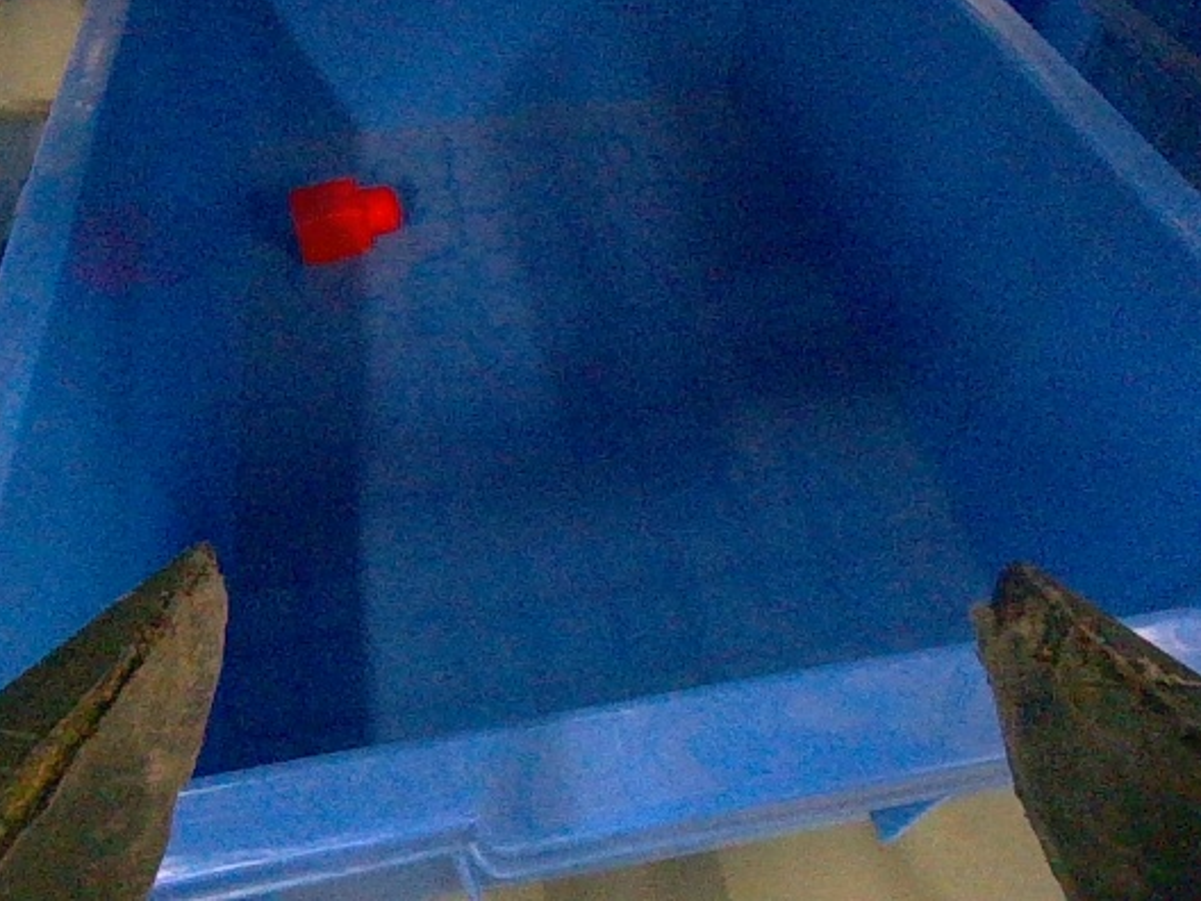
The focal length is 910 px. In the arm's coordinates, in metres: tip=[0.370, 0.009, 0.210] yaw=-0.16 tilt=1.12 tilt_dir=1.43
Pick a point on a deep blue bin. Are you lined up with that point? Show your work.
Deep blue bin: pixel (685, 765)
Where the gripper would land if lowered straight down: (581, 738)
Gap right in the picture ≈ 0.019 m
Gap up in the picture ≈ -0.004 m
Picture right, in the arm's axes = (cos(yaw), sin(yaw)) = (cos(-0.16), sin(-0.16)) = (0.987, -0.159)
Picture up, in the arm's axes = (-sin(yaw), cos(yaw)) = (0.159, 0.987)
Move = gap right × picture right + gap up × picture up = 0.019 × (0.987, -0.159) + (-0.004) × (0.159, 0.987) = (0.018, -0.007) m
Target = tip + move = (0.370, 0.009) + (0.018, -0.007) = (0.388, 0.002) m
Distance to move = √(0.018² + (-0.007)²) = 0.019 m
Lined up (within 0.02 m)? 0.019 < 0.02, so yes
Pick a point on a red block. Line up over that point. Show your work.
Red block: pixel (342, 221)
Where the gripper would land if lowered straight down: (581, 738)
Gap right in the picture ≈ -0.121 m
Gap up in the picture ≈ 0.309 m
Picture right, in the arm's axes = (cos(yaw), sin(yaw)) = (cos(-0.16), sin(-0.16)) = (0.987, -0.159)
Picture up, in the arm's axes = (-sin(yaw), cos(yaw)) = (0.159, 0.987)
Move = gap right × picture right + gap up × picture up = -0.121 × (0.987, -0.159) + 0.309 × (0.159, 0.987) = (-0.070, 0.324) m
Target = tip + move = (0.370, 0.009) + (-0.070, 0.324) = (0.300, 0.333) m
Distance to move = √((-0.070)² + 0.324²) = 0.331 m
Lined up to begin with (within 0.02 m)? 0.331 ≥ 0.02, so no
